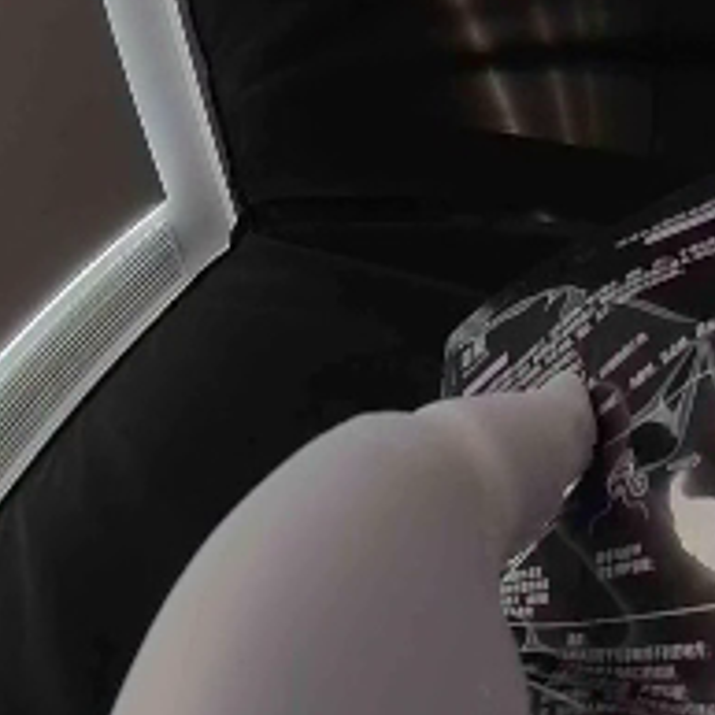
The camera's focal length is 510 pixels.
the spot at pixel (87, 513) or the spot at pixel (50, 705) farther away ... spot at pixel (87, 513)
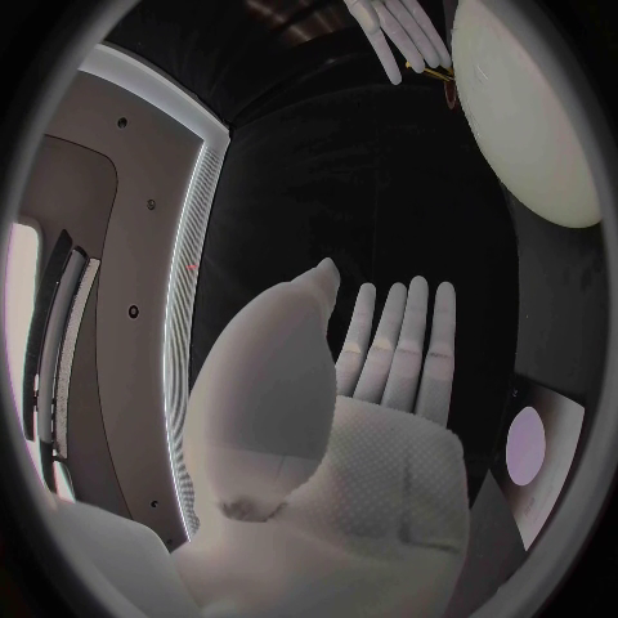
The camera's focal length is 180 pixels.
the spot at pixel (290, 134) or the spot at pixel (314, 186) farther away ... spot at pixel (290, 134)
